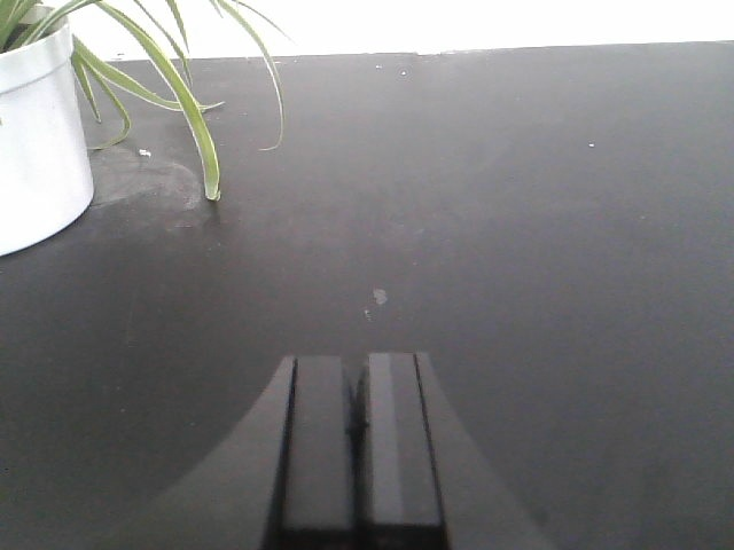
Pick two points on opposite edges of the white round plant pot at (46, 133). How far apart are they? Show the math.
Real size ~ 13.6 cm
Edges: (46, 37), (46, 237)
Size in pixels = 237 - 37 = 200 px
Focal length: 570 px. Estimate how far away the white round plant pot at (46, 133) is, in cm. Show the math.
Depth = focal length * real size / size in pixels = 570 * 13.6 / 200 = 38.8 cm
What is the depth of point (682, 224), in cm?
39.1
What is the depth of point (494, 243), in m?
0.381
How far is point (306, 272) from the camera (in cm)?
36.5
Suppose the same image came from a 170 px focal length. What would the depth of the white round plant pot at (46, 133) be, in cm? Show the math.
Depth = focal length * real size / size in pixels = 170 * 13.6 / 200 = 11.6 cm
